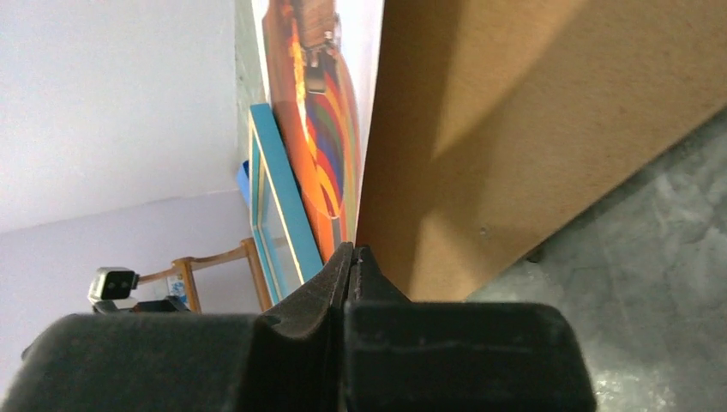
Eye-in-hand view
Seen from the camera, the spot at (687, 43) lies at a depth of 7cm.
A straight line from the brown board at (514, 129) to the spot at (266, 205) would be 51cm long.
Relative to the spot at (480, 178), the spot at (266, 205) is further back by 45cm.
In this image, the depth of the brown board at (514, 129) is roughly 11cm.
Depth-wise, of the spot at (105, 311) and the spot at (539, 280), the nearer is the spot at (539, 280).
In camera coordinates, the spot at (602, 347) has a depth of 10cm.
